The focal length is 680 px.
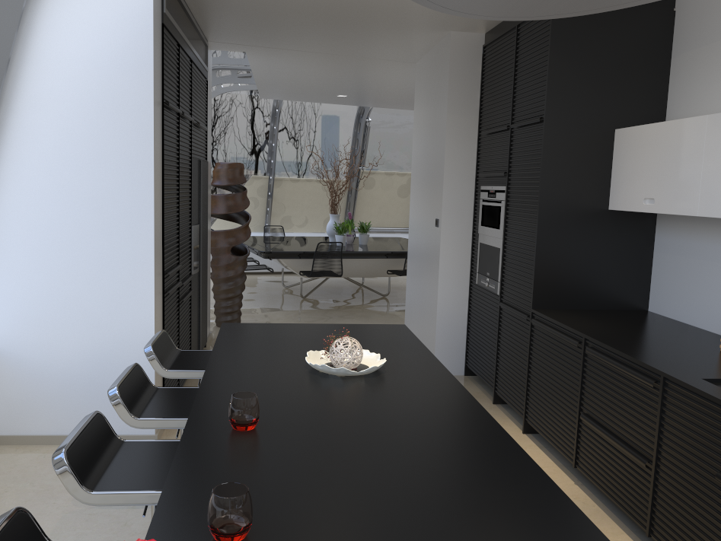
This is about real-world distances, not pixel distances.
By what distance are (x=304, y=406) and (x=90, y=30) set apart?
2.71 meters

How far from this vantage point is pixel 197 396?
7.83ft

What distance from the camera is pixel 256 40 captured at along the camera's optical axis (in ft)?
20.2

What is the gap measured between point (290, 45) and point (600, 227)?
3.44 m

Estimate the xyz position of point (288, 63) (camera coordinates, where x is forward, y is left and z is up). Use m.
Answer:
(7.27, 0.77, 2.23)

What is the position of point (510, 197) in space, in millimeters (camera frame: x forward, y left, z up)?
(4908, -1088, 530)

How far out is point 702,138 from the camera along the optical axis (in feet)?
11.4

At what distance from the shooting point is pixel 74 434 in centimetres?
199

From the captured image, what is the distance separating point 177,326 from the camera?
4.91 m

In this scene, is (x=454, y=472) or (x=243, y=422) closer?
(x=454, y=472)

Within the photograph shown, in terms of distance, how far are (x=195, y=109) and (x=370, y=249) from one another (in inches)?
166

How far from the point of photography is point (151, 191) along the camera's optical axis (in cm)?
395

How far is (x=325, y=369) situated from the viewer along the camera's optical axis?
2.68 metres

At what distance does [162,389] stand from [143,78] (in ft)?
6.44

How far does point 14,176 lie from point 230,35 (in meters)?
2.74

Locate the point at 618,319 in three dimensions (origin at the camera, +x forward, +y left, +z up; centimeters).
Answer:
(417, -159, -30)

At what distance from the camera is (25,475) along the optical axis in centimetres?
363

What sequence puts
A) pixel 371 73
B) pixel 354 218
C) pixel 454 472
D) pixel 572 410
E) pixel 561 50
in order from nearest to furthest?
pixel 454 472 < pixel 572 410 < pixel 561 50 < pixel 371 73 < pixel 354 218

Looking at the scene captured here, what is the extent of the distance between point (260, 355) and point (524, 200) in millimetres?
2413

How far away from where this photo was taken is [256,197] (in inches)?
477

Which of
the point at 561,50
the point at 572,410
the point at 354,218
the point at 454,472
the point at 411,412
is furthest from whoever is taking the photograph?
the point at 354,218

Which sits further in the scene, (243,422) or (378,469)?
(243,422)
